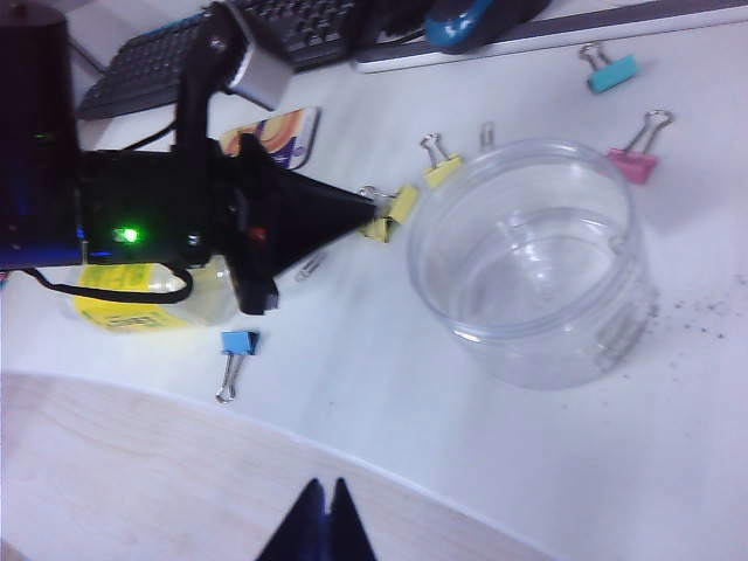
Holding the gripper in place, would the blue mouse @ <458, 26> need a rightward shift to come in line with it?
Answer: No
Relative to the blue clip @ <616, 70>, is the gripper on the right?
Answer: No
